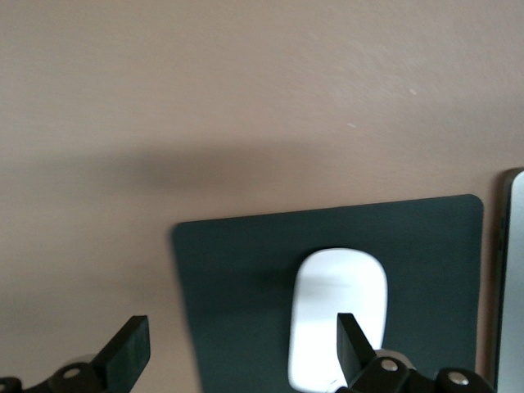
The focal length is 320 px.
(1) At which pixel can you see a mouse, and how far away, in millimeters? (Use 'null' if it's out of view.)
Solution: (340, 295), 208 millimetres
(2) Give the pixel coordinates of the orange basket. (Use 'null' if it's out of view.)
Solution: null
